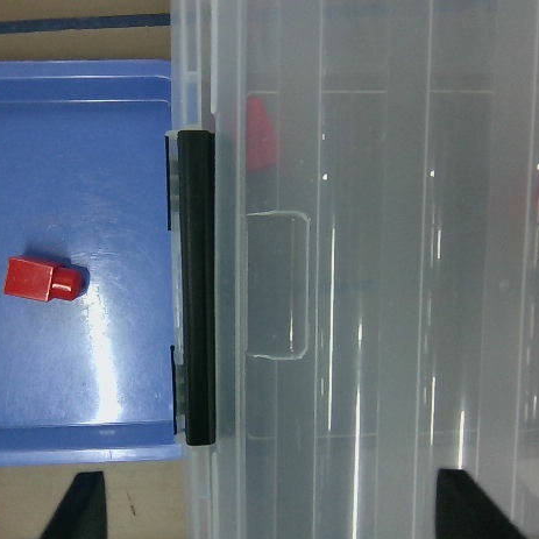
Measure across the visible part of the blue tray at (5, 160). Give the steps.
True size ≈ 33.2 cm
Edges: (20, 62), (31, 464)
Size in the image = √((31 - 20)² + (464 - 62)²) = 402 px
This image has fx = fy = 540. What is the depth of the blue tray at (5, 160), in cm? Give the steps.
Distance = focal length · true size / size in the image = 540 · 33.2 / 402 = 44.6 cm
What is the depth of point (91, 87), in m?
0.441
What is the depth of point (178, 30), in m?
0.297
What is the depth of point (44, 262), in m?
0.448
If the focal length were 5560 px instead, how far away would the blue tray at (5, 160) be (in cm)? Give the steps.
Distance = focal length · true size / size in the image = 5560 · 33.2 / 402 = 459.2 cm
